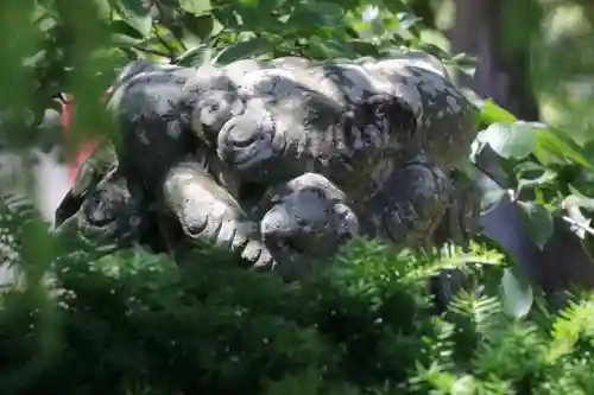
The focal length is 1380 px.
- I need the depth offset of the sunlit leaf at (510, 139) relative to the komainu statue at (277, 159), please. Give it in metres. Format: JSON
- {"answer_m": 0.41}
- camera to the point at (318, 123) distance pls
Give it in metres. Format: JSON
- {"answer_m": 1.64}
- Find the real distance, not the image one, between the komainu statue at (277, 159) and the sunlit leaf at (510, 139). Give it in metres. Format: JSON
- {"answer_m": 0.53}
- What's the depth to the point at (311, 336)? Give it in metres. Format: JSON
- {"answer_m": 1.41}
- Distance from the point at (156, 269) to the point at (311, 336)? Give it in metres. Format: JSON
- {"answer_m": 0.19}
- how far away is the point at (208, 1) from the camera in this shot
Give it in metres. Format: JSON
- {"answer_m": 2.27}
